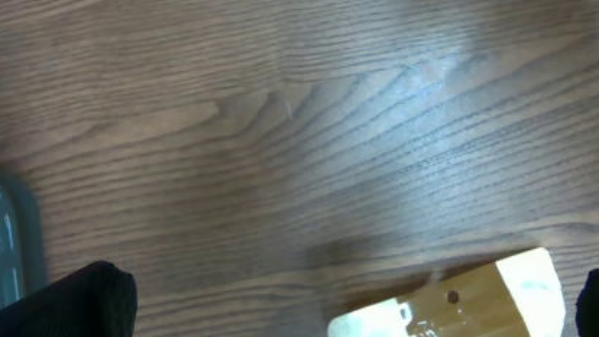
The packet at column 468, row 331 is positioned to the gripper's right.
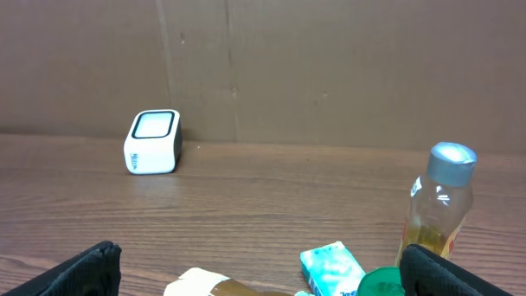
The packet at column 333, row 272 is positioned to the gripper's right.
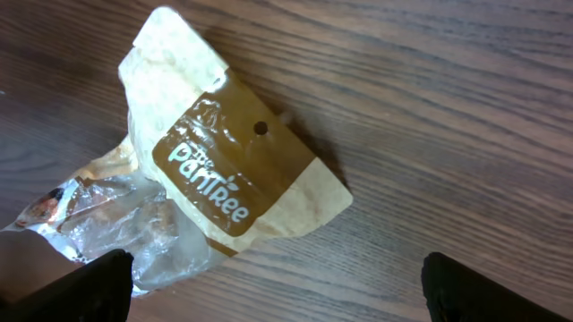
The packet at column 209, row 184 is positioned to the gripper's left.
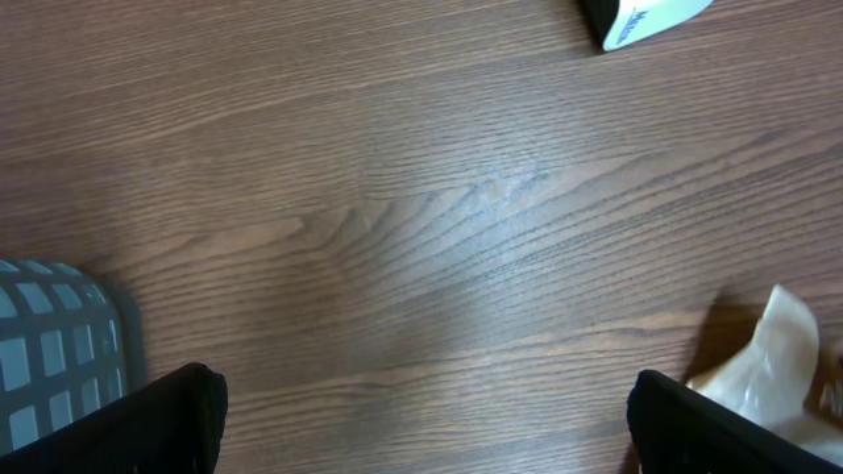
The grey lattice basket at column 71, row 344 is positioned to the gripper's left.
